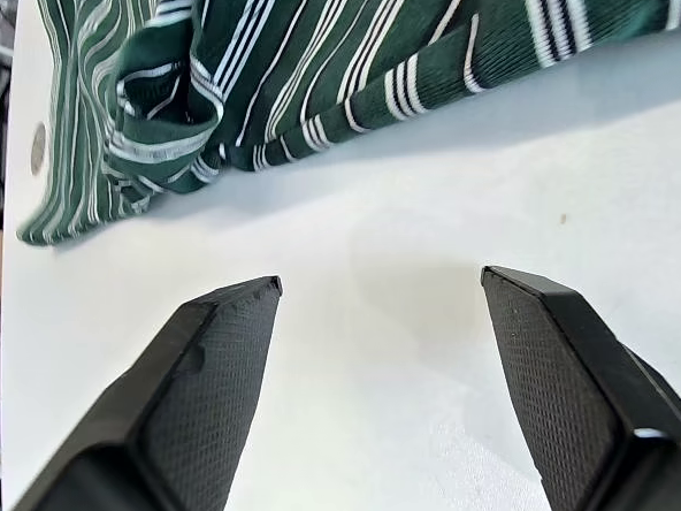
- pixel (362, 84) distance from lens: 134 millimetres
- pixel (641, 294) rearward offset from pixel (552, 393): 26 millimetres
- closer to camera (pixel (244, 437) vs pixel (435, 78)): pixel (244, 437)
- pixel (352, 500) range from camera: 133 millimetres
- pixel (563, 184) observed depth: 100 millimetres
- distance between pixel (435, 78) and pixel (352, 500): 155 millimetres
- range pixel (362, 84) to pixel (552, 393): 119 millimetres
